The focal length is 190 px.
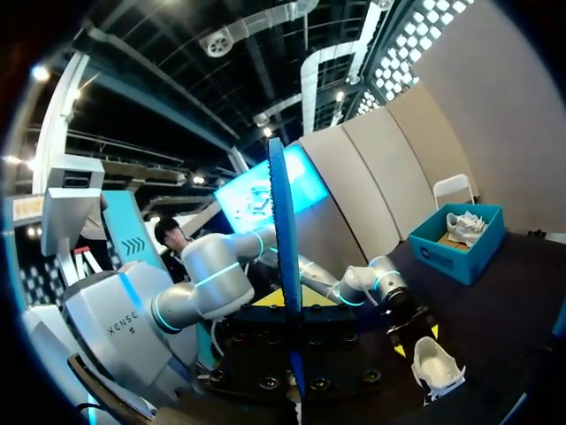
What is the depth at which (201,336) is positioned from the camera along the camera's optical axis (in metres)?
1.943

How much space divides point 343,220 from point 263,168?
1.026 metres

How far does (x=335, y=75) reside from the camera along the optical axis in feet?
14.346

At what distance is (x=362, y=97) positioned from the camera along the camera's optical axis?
5.065 metres

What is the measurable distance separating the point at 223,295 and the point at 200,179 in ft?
19.094

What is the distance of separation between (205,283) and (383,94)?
6.025m

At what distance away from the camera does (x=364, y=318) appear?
61.6 centimetres

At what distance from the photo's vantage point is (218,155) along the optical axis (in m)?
5.225

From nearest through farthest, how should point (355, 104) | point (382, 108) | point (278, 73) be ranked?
point (382, 108), point (278, 73), point (355, 104)

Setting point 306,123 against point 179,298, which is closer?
point 179,298

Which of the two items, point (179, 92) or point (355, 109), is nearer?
point (179, 92)

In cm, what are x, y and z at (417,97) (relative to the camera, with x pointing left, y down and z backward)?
(-141.8, -139.2, -147.8)

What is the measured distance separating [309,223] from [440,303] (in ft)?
5.447

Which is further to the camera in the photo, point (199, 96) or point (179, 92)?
point (199, 96)

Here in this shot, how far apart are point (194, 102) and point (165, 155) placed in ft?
5.048

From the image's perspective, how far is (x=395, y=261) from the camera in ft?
2.801

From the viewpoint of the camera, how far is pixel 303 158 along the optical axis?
186.3 cm

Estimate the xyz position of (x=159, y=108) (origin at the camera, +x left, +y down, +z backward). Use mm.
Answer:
(2811, -2255, -2572)

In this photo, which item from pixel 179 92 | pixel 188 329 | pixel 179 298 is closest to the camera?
pixel 179 298

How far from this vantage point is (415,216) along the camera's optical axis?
2227mm

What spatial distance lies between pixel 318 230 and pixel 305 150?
0.899m

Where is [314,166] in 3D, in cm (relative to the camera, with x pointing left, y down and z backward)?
(-20.1, -55.8, -195.6)

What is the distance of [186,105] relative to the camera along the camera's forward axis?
3225mm
